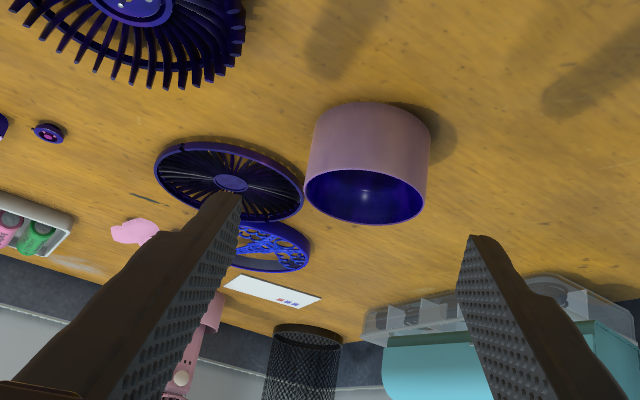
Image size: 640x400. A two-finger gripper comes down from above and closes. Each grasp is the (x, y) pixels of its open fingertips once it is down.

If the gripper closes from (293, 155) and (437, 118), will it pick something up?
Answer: Yes

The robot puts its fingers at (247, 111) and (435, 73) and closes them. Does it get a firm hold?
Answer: No

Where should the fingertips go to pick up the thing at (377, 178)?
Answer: [[290, 139], [452, 160]]

